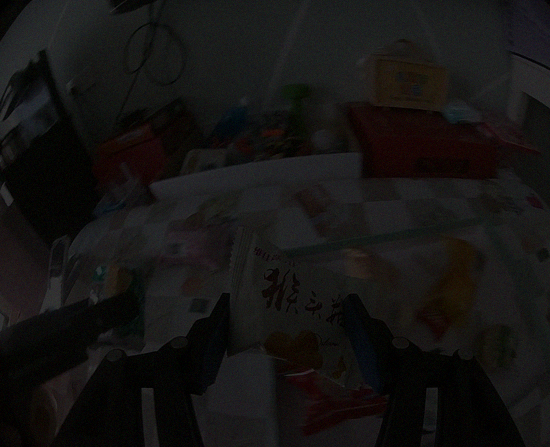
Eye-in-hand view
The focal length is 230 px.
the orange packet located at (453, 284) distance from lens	0.170 meters.
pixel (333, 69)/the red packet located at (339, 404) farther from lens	Pixel (333, 69).
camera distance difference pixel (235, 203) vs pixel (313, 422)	0.246 meters.
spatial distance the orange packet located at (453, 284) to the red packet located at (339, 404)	0.153 meters.
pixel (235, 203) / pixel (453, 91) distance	0.715 meters.
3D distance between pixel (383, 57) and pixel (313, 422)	0.623 meters.
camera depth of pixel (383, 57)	0.385 meters.
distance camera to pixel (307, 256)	0.261 meters.
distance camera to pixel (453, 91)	0.462 meters.
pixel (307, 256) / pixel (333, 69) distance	0.527 meters.
